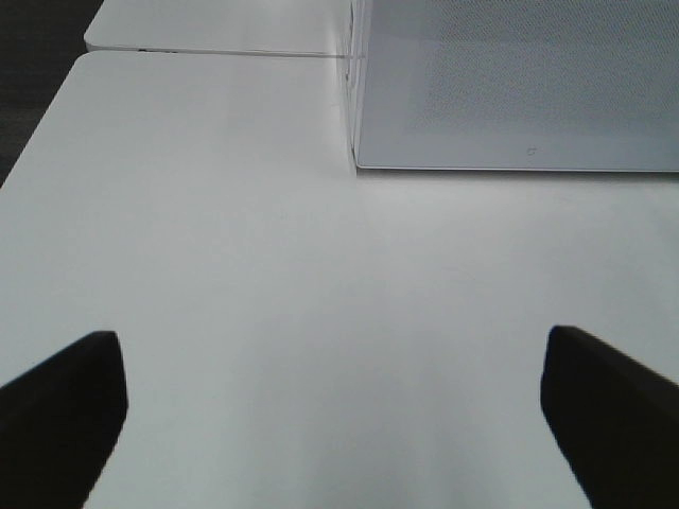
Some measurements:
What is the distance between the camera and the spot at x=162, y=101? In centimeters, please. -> 60 centimeters.
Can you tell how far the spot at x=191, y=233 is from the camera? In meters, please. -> Estimated at 0.46 meters.
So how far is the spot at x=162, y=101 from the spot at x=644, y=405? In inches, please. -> About 23 inches apart.
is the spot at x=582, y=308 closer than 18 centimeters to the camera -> Nope
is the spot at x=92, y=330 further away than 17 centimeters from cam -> Yep
